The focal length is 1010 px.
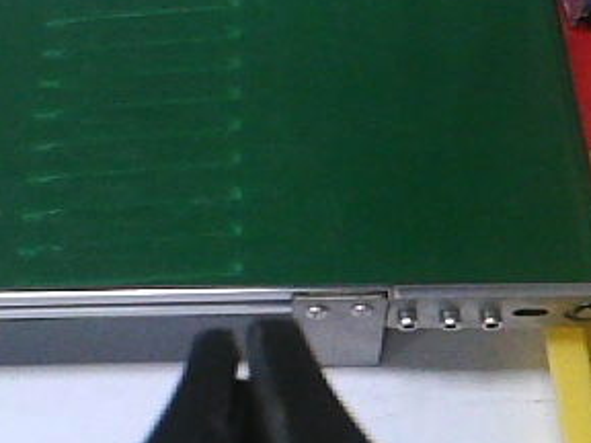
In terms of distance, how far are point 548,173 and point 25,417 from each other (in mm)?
220

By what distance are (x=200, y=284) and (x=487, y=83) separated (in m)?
0.135

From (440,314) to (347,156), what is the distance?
0.066 metres

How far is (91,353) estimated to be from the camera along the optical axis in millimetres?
398

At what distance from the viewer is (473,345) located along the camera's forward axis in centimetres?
41.1

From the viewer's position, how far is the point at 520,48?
15.53 inches

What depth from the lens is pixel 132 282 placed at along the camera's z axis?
0.351m

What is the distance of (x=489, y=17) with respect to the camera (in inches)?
15.81

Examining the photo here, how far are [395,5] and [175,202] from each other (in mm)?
122

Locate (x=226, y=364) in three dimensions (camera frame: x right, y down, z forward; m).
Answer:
(-0.007, 0.014, 0.103)

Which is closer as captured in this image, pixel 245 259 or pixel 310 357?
pixel 310 357

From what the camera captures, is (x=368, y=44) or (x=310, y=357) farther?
(x=368, y=44)

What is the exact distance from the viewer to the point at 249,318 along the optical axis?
1.194 ft

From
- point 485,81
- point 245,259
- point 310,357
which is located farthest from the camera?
point 485,81

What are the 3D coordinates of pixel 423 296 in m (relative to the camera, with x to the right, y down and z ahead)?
(0.043, 0.025, 0.349)

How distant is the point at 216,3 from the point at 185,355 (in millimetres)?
142

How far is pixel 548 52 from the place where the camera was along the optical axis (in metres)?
0.395

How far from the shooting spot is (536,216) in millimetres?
362

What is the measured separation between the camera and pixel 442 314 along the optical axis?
355mm

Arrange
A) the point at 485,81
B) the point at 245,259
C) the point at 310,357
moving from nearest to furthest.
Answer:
the point at 310,357
the point at 245,259
the point at 485,81

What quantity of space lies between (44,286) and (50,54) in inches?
3.90

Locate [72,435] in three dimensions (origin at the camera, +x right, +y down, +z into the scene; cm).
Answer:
(-8.7, 8.3, 39.8)

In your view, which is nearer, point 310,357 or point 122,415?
point 310,357
